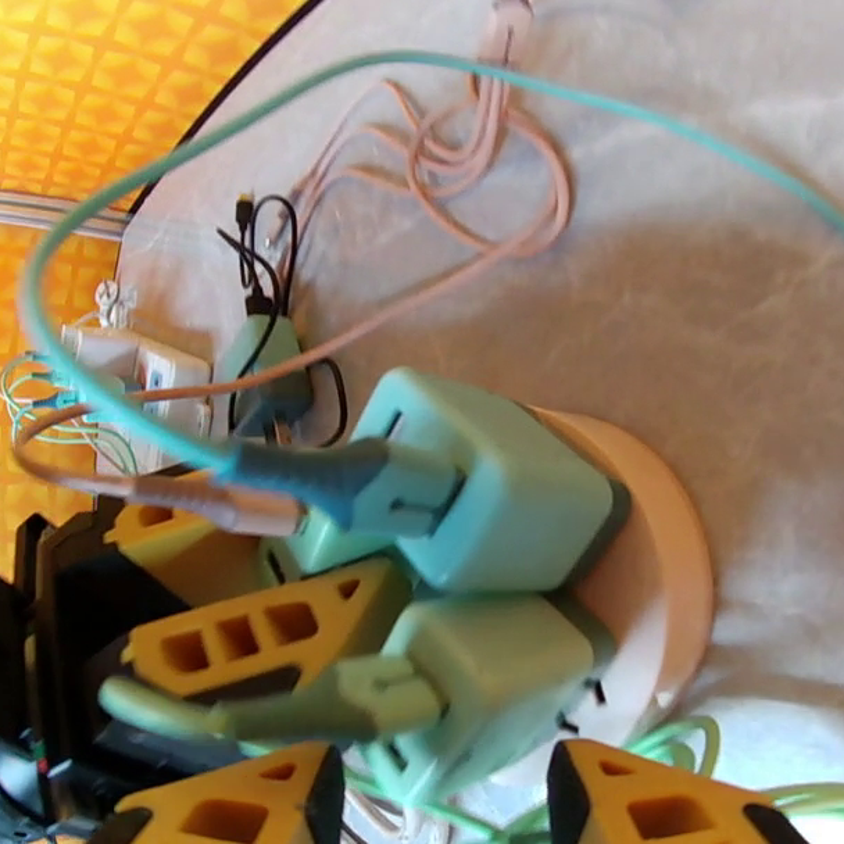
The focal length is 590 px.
[request] If you numbered the small plug at column 321, row 543 and the round beige socket at column 664, row 555 from right to left, which would get number 1: the small plug at column 321, row 543 or the round beige socket at column 664, row 555?
[1] the small plug
[2] the round beige socket
[reply] 2
[request] Knock the round beige socket at column 664, row 555 into the small plug at column 321, row 543: which way does the small plug at column 321, row 543 go on camera, left or right?
[1] right
[2] left
[reply] 2
